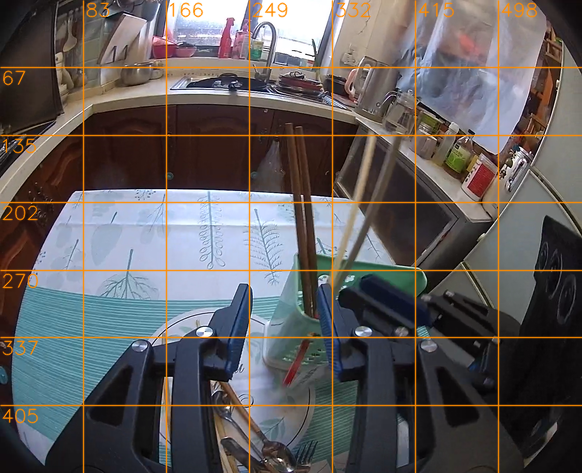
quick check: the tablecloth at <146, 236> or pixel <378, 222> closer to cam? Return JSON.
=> {"answer": "tablecloth at <146, 236>"}
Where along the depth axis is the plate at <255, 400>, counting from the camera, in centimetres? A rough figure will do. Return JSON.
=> {"answer_cm": 19}
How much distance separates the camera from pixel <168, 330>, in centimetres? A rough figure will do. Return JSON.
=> {"answer_cm": 23}
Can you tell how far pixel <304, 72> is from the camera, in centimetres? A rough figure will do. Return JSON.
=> {"answer_cm": 110}
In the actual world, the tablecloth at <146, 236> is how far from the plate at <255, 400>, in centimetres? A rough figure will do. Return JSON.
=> {"answer_cm": 29}
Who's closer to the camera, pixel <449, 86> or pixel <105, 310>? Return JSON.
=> {"answer": "pixel <105, 310>"}
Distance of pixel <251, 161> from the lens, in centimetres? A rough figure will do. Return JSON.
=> {"answer_cm": 86}
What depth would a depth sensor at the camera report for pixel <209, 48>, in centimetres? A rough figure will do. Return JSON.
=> {"answer_cm": 85}
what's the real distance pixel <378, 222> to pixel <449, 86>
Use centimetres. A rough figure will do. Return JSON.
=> {"answer_cm": 78}
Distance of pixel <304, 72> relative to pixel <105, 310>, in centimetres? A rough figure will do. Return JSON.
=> {"answer_cm": 143}
